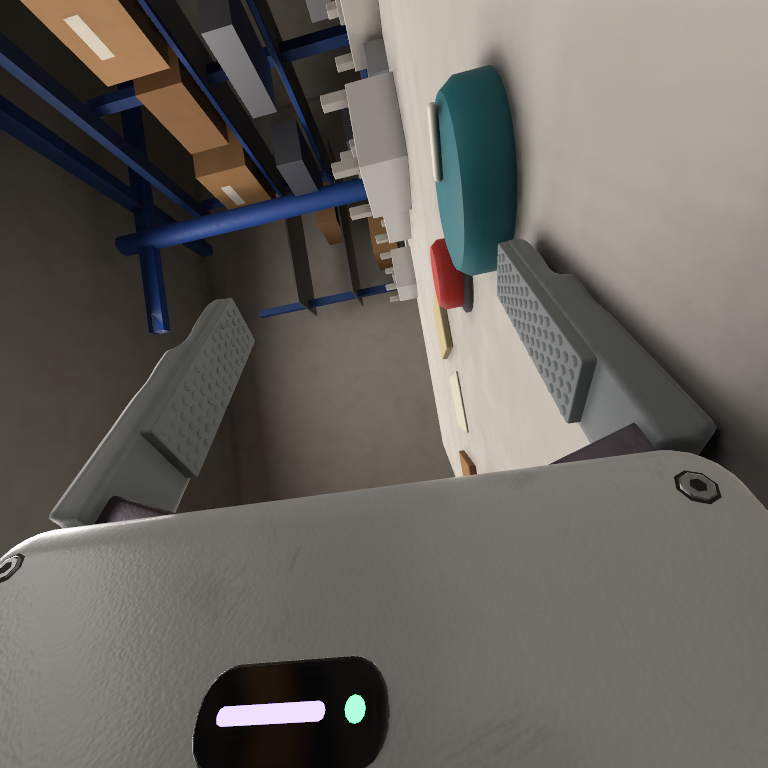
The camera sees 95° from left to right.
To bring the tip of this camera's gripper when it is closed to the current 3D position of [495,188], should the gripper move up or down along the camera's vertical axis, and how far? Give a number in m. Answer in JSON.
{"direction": "up", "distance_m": 0.039}

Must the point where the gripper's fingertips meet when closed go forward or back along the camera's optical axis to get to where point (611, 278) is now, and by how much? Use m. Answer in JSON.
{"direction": "back", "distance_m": 0.057}

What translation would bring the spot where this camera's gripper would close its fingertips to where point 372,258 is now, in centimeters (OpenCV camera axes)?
(-20.8, -232.2, 642.9)

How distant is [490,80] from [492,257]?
0.06 meters

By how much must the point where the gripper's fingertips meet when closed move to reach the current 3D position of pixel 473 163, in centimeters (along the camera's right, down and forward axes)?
(4.1, -4.7, -1.1)

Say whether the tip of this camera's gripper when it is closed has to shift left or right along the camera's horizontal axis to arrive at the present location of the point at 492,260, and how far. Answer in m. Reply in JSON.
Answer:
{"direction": "right", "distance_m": 0.057}

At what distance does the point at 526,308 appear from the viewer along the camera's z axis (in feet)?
0.35

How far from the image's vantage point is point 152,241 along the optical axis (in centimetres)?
436.0

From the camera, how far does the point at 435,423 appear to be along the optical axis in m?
6.30

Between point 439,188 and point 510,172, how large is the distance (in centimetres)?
6.0

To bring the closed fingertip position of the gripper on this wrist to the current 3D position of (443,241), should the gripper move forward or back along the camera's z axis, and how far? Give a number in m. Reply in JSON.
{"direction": "forward", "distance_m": 0.128}

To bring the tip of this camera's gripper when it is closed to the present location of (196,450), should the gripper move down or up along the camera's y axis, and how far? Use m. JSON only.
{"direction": "down", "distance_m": 0.055}

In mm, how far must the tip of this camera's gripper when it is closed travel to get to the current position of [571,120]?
83

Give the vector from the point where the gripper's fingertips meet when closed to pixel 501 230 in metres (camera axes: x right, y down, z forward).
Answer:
(0.056, -0.028, 0.003)

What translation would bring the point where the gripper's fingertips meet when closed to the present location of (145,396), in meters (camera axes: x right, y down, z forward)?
(-0.060, 0.039, -0.043)

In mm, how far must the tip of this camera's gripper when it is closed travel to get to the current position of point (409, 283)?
1500

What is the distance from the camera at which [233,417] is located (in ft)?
22.19

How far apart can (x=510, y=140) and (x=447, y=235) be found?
0.194ft

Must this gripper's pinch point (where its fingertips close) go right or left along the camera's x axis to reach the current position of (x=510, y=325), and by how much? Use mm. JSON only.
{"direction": "right", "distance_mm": 73}

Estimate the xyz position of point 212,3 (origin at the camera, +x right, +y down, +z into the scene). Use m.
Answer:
(-1.128, -2.503, 2.301)
